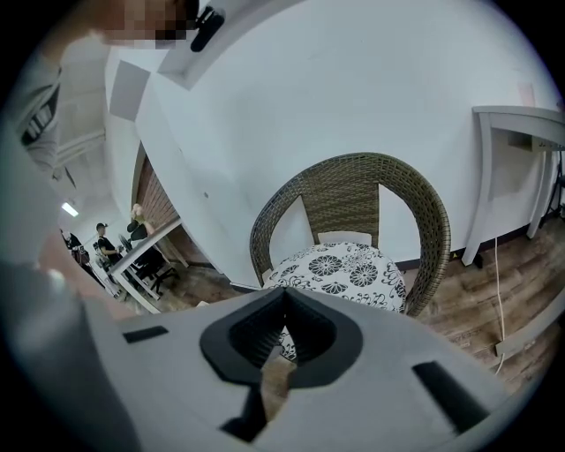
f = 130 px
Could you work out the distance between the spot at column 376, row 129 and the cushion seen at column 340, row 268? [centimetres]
It comes to 47.8 centimetres.

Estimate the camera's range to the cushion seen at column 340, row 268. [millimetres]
382 millimetres, roughly.

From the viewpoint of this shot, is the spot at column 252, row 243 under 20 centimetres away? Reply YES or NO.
NO

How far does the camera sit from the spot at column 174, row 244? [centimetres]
That's 175.1 centimetres.

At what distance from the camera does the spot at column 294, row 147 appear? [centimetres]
Looks like 47.9 centimetres.

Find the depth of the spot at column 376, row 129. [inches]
The camera is 13.4 inches from the spot at column 376, row 129.

